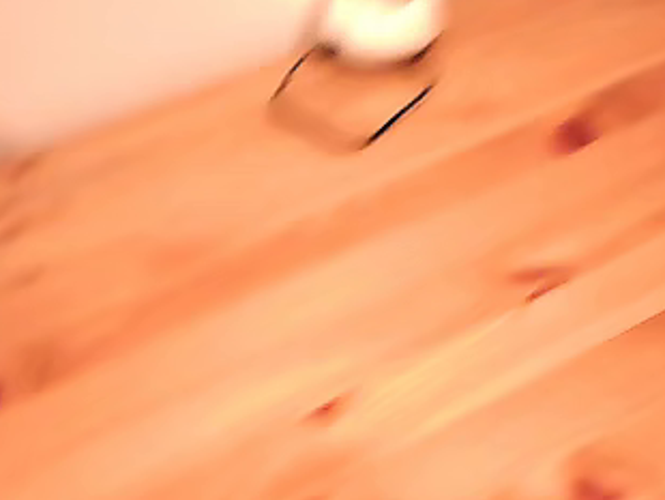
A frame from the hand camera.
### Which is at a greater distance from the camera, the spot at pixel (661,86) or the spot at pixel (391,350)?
The spot at pixel (661,86).

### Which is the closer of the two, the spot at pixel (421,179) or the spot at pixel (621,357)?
The spot at pixel (621,357).

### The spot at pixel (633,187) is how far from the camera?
23.8 inches.

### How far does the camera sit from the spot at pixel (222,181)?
25.7 inches.

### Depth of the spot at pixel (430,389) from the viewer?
19.5 inches.

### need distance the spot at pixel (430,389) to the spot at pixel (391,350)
1.4 inches.

